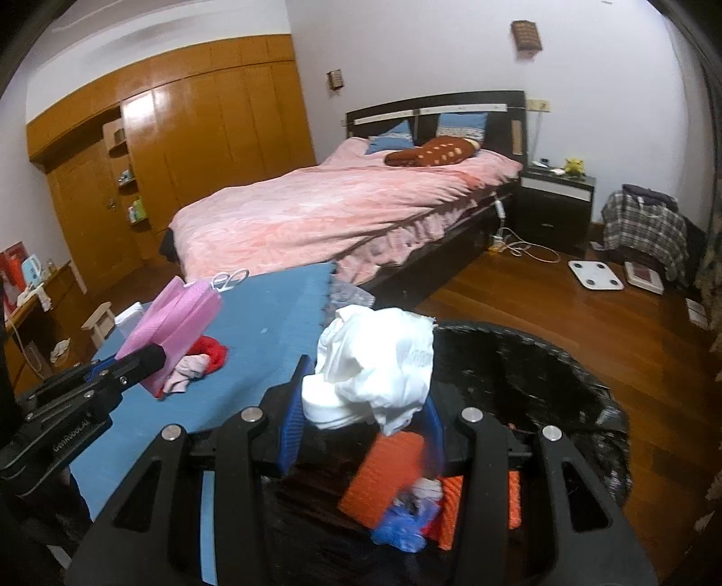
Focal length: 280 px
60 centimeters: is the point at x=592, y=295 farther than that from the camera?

Yes

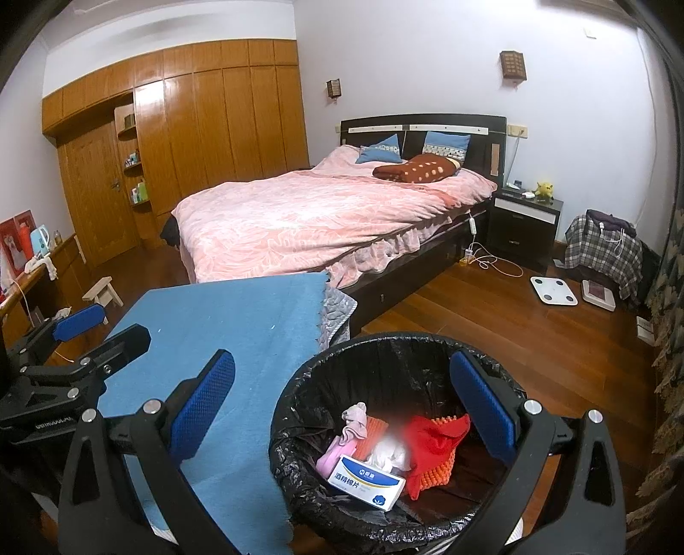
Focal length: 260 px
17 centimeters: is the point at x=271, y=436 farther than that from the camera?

Yes

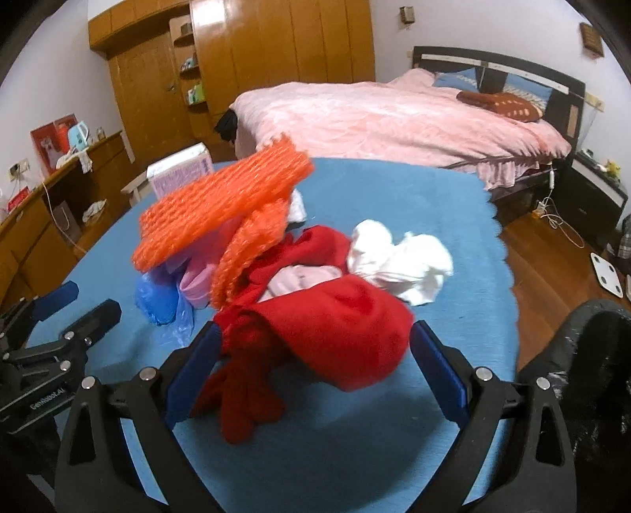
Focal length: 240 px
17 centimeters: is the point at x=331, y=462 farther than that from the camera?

No

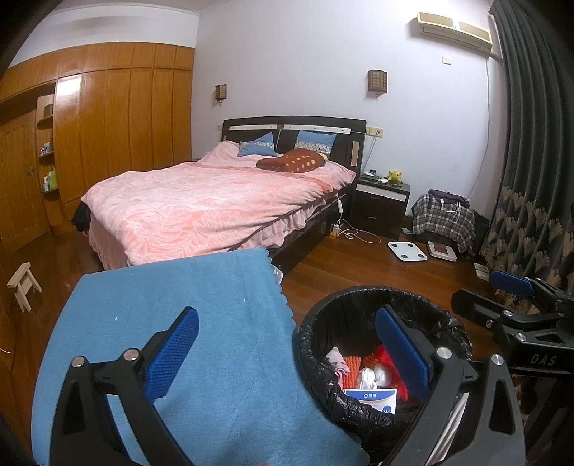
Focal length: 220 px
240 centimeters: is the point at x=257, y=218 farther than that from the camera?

No

